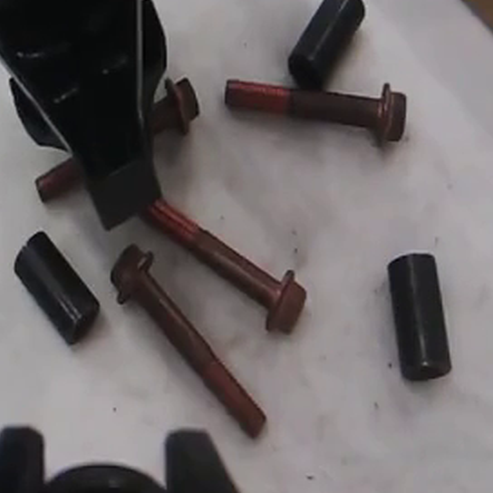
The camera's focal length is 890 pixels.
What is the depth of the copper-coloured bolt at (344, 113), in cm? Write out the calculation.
Physical size: about 5.4 cm
Edge pixels: (246, 110), (404, 115)
Apparent size = sqrt((404 - 246)^2 + (115 - 110)^2) = 158 px
Distance from the camera = focal length * physical size / apparent size = 890 * 5.4 / 158 = 30.4 cm
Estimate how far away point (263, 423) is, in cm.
28.3
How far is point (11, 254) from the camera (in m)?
0.322
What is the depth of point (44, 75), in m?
0.251
